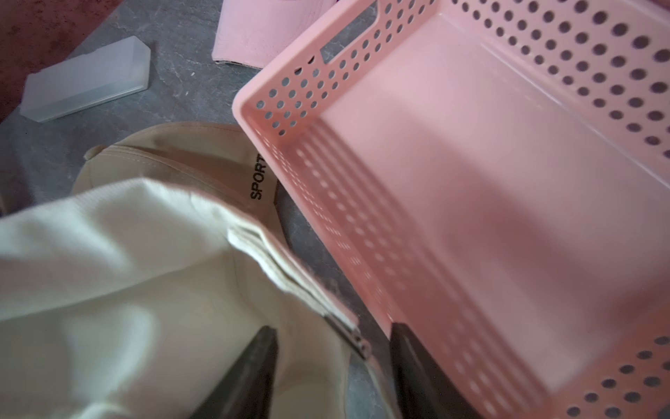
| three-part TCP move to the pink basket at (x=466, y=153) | Right by 12.9 cm, up by 2.8 cm, forward by 16.2 cm. |
